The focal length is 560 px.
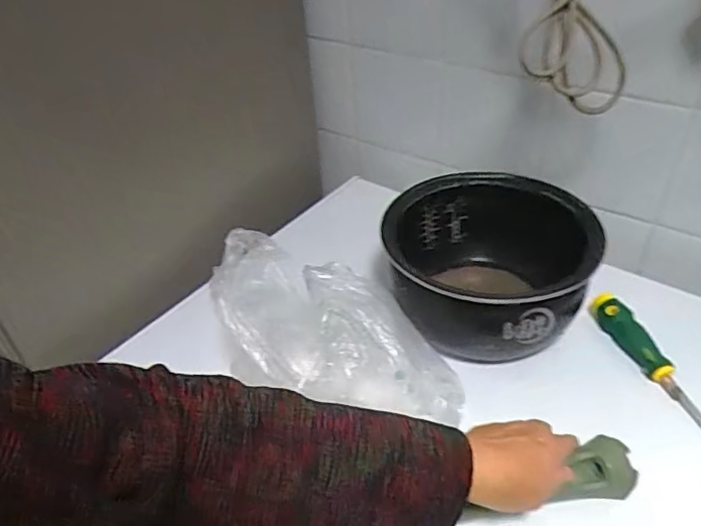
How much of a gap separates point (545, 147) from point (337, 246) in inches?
12.66

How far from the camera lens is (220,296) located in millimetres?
497

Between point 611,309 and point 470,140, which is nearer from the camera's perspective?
point 611,309

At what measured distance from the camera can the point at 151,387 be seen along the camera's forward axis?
351 mm

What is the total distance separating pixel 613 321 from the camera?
0.619 m

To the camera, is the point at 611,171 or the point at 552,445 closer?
the point at 552,445

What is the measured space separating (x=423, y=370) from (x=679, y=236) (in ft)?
1.348

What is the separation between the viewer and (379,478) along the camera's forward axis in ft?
1.232

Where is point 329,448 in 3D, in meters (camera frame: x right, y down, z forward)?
(-0.014, 0.124, 0.376)

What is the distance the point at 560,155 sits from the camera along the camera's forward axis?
30.75 inches

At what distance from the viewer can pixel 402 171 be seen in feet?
3.058

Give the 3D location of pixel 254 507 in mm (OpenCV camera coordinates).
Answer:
(-62, 157, 361)

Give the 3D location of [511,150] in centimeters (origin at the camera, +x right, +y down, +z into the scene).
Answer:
(23.4, -16.3, 81.7)

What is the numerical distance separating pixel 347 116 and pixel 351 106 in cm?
3.5

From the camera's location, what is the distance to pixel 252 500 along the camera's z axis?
36.1cm

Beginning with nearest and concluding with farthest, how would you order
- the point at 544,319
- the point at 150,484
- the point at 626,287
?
the point at 150,484
the point at 544,319
the point at 626,287

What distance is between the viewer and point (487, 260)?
714mm

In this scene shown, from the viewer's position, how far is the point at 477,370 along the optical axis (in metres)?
0.671

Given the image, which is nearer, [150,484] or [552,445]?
[150,484]

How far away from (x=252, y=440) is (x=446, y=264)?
42.3cm

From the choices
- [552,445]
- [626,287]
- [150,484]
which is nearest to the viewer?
[150,484]

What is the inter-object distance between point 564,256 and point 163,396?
1.643 feet

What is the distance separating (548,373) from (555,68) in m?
0.335
